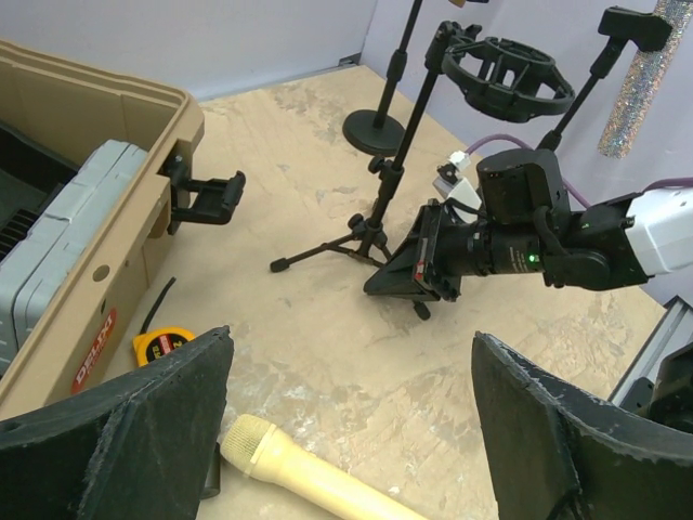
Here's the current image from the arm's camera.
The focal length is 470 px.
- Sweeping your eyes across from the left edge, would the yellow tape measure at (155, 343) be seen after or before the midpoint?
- Before
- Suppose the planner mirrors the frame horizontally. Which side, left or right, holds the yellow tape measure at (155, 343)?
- Right
